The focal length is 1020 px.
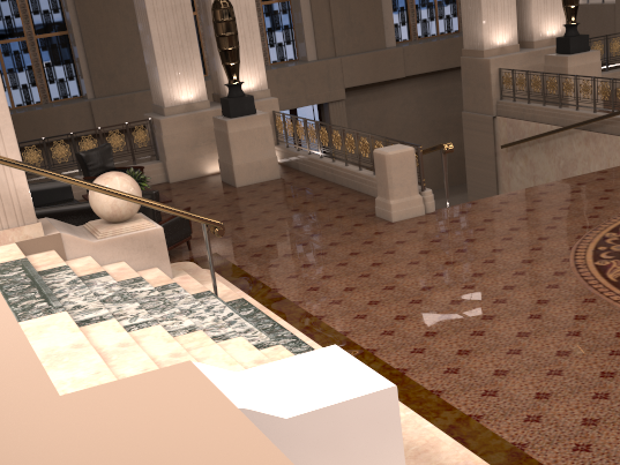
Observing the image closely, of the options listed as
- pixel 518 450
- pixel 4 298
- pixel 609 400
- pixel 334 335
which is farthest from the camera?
pixel 334 335

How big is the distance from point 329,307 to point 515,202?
3802 mm

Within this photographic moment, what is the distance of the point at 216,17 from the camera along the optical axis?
15064mm

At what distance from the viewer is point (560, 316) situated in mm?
8495

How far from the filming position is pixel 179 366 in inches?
230

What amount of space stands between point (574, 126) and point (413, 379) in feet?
30.6

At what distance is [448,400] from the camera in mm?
7174

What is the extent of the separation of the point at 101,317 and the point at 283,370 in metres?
1.96

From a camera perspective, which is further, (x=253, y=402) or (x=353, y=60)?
(x=353, y=60)

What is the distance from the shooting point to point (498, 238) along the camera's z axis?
10996mm

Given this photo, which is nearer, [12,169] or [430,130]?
[12,169]

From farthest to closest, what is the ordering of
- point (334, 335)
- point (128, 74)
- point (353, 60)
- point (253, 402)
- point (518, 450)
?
point (353, 60) > point (128, 74) > point (334, 335) > point (518, 450) > point (253, 402)

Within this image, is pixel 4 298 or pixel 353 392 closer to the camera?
pixel 353 392

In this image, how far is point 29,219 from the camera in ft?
31.0

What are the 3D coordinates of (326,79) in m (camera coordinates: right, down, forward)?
(0.39, -3.45, 24.22)

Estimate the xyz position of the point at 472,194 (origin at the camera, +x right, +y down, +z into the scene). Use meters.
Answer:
(3.07, -0.70, 19.45)

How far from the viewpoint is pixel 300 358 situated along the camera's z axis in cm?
614

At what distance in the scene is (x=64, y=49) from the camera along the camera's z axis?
22841 millimetres

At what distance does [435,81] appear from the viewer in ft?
85.5

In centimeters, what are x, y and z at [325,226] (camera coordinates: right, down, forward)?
(18, -6, 1244)

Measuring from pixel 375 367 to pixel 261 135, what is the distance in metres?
7.87

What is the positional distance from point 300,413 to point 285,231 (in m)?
7.18

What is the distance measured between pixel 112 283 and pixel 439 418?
322 cm
